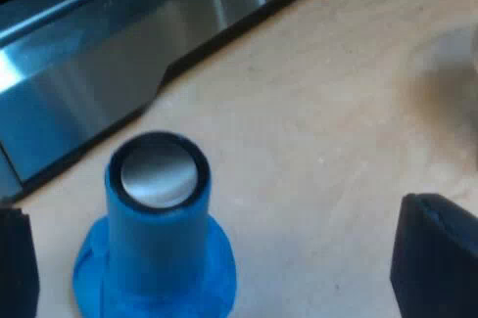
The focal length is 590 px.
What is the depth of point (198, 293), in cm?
17.5
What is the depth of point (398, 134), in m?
0.238
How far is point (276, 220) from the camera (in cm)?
21.2
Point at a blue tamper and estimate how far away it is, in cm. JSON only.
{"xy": [154, 272], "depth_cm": 15.6}
